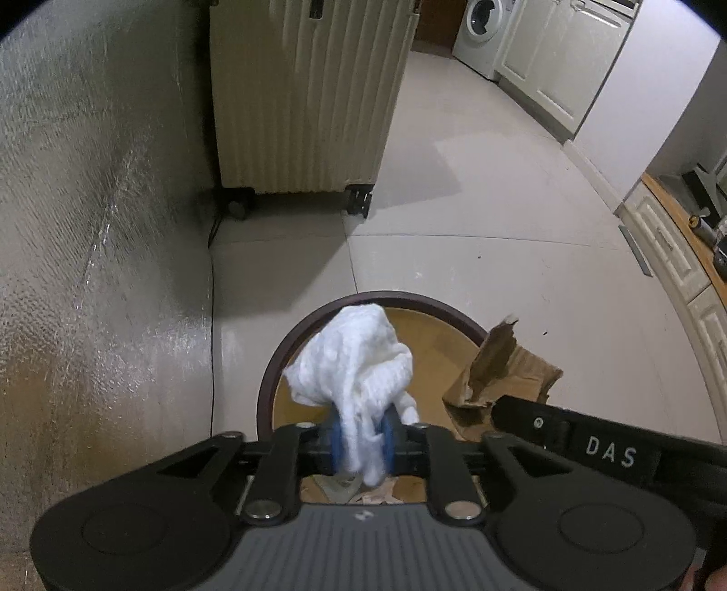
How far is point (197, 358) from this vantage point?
43.1 cm

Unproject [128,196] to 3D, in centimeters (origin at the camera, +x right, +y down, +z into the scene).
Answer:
(-20.1, -11.7, 22.3)

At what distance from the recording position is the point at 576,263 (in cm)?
83.8

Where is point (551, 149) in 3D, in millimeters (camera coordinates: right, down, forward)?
(896, -869, 1254)

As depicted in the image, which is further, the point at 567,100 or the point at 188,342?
the point at 567,100

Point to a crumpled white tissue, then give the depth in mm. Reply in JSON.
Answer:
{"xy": [355, 359], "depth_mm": 140}

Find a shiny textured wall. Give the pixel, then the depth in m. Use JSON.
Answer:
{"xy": [91, 227], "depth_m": 0.167}

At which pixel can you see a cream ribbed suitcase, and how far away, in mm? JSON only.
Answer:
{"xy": [300, 96], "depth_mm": 487}

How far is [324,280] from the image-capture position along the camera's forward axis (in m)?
0.655

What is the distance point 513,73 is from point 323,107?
1794 mm

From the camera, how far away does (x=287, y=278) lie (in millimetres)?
643

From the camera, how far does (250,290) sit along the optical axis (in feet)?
2.016

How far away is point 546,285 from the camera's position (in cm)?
76.3

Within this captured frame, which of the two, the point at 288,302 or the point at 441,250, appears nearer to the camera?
the point at 288,302

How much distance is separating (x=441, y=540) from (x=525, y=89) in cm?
219.9

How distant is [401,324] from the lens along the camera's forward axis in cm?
35.9

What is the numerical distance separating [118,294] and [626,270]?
1307 mm

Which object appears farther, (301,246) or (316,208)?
(316,208)

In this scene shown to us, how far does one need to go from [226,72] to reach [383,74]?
0.895 ft

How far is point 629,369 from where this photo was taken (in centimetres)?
68.4
